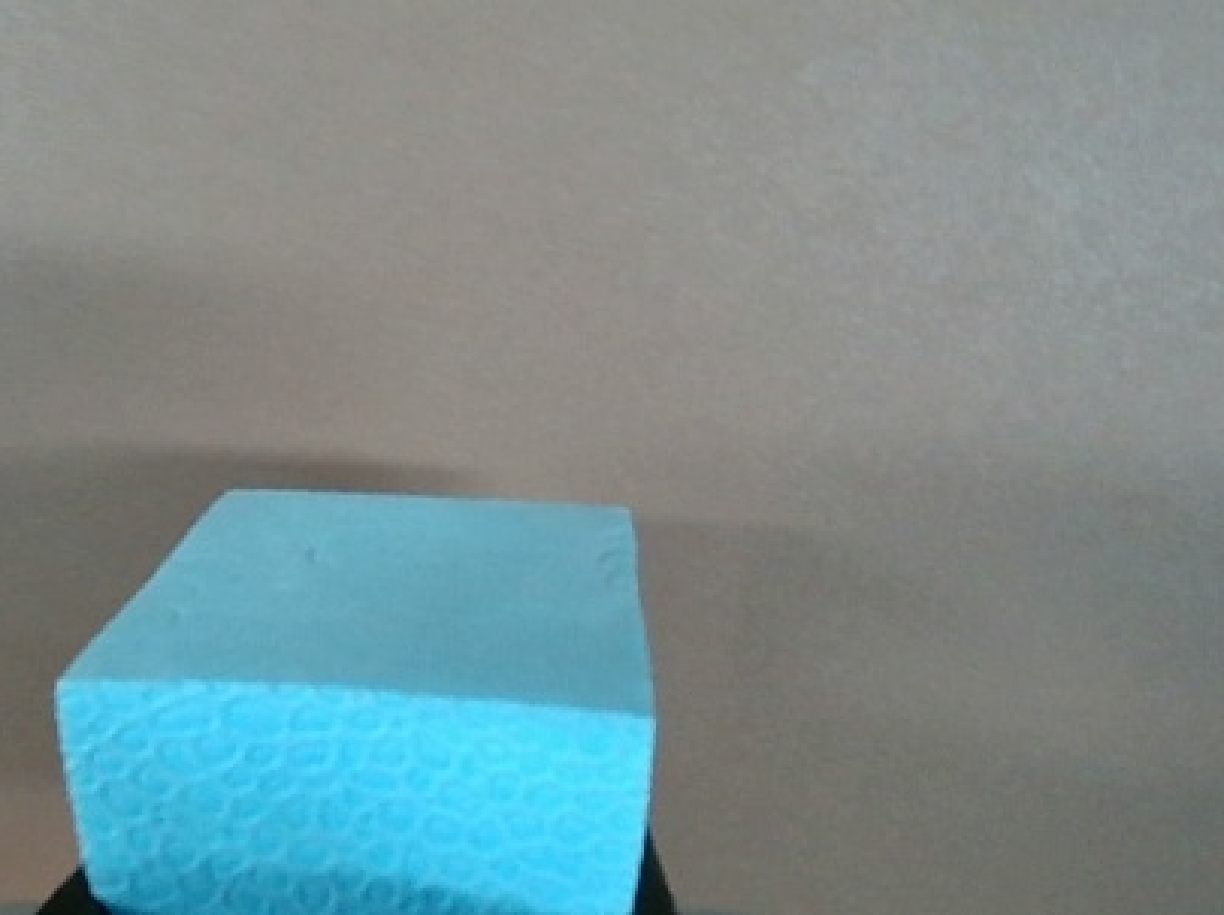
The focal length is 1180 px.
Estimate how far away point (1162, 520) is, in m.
0.225
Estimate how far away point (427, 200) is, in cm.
21.6
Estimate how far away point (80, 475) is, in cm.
22.5
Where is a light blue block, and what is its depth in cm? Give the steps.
Position in the image: (361, 729)
Edges: (77, 822), (645, 822)
Apparent size = 645 - 77 = 568 px
Real size ≈ 5.8 cm
Depth = focal length · real size / apparent size = 1180 · 5.8 / 568 = 12.0 cm
